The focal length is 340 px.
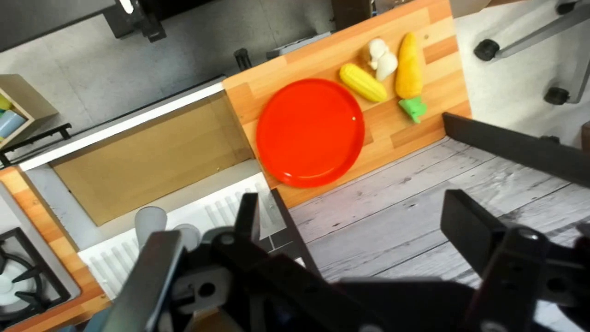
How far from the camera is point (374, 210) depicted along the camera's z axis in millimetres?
495

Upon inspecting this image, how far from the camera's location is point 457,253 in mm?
374

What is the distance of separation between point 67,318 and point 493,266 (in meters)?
0.661

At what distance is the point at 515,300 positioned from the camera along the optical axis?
0.082 metres

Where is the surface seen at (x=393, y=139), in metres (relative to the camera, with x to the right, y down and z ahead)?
(0.174, -0.048, 0.592)

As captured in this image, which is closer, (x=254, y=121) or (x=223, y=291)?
(x=223, y=291)

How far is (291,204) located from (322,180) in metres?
0.070

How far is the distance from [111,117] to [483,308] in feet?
3.726

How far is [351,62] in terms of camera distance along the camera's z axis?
540 millimetres

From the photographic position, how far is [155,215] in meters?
0.400

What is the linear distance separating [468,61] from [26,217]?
133.3cm

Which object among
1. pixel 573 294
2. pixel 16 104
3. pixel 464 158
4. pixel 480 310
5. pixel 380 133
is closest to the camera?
pixel 480 310

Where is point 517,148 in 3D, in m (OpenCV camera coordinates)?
(0.308, -0.025, 0.468)

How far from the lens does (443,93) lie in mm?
591

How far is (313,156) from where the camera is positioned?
1.866ft

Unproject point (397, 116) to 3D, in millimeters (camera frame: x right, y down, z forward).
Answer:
(177, -86, 583)

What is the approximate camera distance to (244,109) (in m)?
0.530

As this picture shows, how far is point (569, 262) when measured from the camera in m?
0.111

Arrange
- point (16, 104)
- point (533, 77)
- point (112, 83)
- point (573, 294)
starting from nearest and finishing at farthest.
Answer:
point (573, 294), point (16, 104), point (112, 83), point (533, 77)

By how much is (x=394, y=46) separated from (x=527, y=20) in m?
1.006

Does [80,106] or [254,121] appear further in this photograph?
[80,106]

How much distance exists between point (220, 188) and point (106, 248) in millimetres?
207

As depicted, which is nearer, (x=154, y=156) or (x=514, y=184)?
(x=514, y=184)
